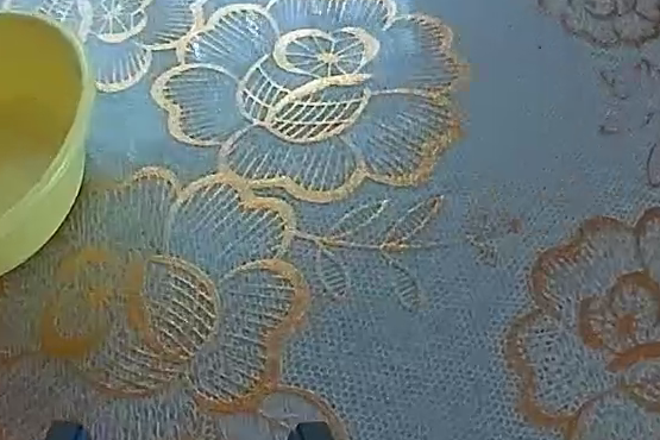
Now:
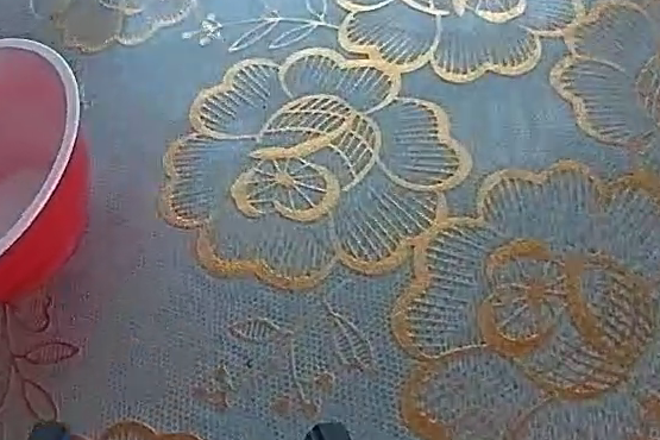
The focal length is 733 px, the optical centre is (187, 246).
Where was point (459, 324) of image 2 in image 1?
[24, 330]
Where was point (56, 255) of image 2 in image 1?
out of view
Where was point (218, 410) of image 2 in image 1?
out of view
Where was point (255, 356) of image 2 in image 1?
out of view
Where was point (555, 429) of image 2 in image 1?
[104, 427]
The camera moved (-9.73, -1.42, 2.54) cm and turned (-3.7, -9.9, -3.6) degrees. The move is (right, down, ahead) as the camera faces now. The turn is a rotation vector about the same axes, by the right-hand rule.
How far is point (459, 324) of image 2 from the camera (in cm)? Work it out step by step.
Same point in image 1: (24, 330)
Lens distortion: too large to triangulate
Estimated depth ≈ 21.5 cm
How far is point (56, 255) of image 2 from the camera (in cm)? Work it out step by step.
Same point in image 1: out of view, so can't triangulate
Estimated depth ≈ 25.3 cm
